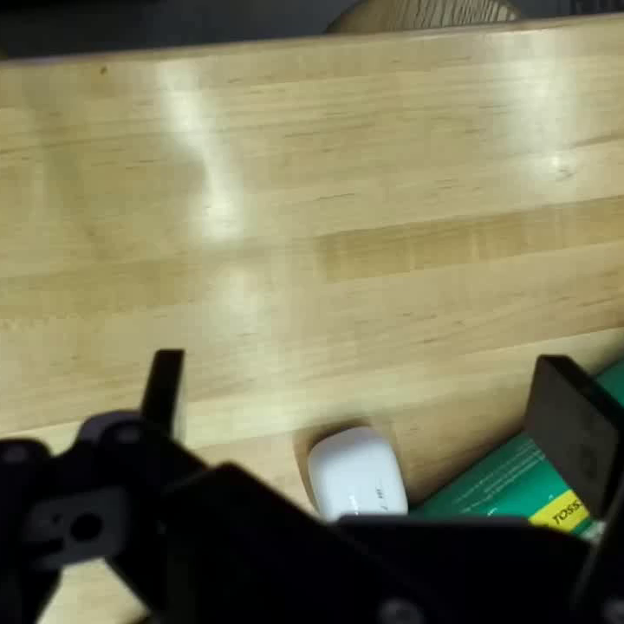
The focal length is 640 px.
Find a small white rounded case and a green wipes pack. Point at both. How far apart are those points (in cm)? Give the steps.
Small white rounded case: pixel (356, 473), depth ~ 33.2 cm
Green wipes pack: pixel (495, 481), depth ~ 34.5 cm
Offset across the image ~ 7.8 cm
Depth offset = 34.5 - 33.2 = 1.3 cm
Total distance = sqrt(offset across the image**2 + depth offset**2) = sqrt(7.8**2 + 1.3**2) = 7.9 cm
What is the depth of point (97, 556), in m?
0.115
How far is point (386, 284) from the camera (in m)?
0.348
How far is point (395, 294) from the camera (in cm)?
34.9
